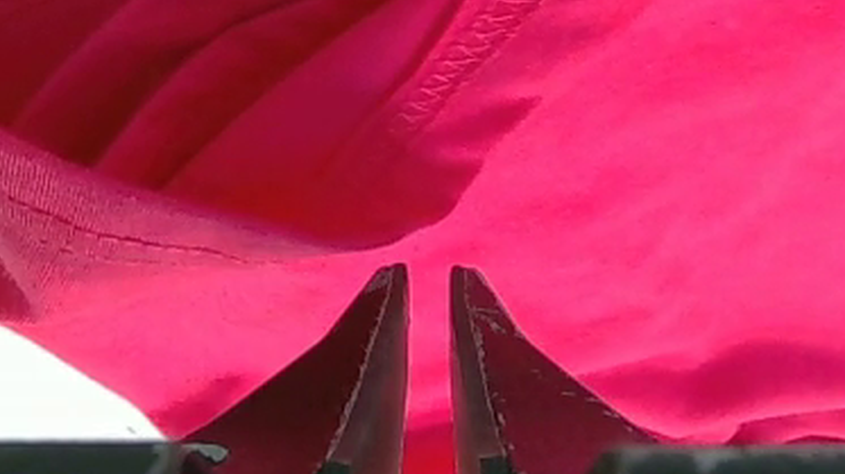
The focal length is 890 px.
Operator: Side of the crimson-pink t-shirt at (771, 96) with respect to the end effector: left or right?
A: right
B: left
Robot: A
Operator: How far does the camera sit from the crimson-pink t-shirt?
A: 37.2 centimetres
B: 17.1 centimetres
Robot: B
